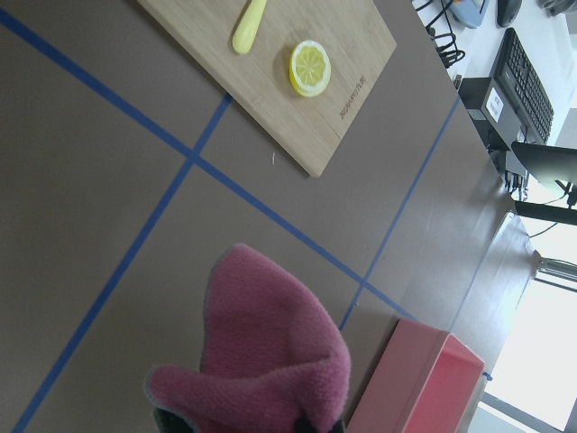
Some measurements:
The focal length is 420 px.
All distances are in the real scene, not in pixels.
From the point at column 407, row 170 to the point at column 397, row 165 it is 3cm.
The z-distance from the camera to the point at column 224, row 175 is 48cm.
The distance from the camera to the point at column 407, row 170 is 73cm.
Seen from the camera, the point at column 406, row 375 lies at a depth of 75cm.
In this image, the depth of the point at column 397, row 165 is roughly 70cm.
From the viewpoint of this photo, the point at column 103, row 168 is 39cm away.
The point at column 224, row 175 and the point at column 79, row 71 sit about 18cm from each other.
